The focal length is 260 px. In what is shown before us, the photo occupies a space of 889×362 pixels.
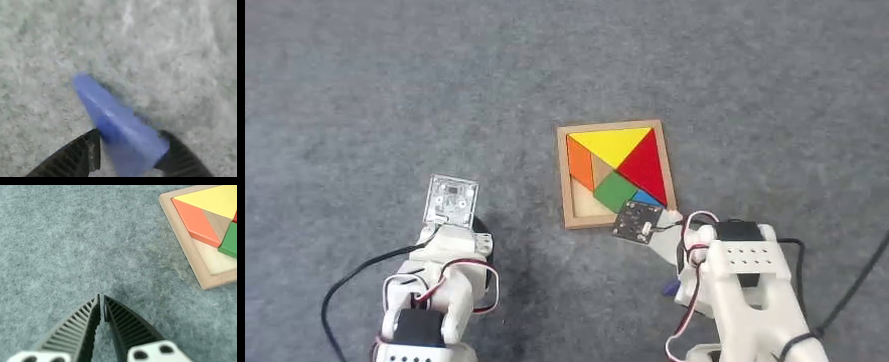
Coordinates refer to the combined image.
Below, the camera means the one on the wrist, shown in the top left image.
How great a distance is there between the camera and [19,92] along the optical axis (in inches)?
4.47

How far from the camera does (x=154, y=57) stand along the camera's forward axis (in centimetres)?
10.8

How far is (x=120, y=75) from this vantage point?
11.1 cm

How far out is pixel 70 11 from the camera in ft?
0.327

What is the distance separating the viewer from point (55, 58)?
0.107 m

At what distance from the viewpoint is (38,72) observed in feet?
0.360

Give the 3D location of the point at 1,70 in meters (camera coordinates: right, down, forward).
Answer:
(-0.049, -0.007, 0.109)

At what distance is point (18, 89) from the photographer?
113 mm

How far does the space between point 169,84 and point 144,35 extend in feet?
0.079

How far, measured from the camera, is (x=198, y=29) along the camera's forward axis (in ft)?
0.338

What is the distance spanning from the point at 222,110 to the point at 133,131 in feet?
0.144

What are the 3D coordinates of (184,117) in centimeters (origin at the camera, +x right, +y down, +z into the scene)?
(3.0, 1.3, 12.0)

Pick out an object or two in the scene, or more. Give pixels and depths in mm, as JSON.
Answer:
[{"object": "grey desk", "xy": [18, 29], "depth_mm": 102}]

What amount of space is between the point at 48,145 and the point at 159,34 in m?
0.074

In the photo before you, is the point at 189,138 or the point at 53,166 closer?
the point at 53,166

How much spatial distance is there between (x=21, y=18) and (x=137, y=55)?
0.047 metres

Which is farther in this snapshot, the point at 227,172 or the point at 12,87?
the point at 227,172
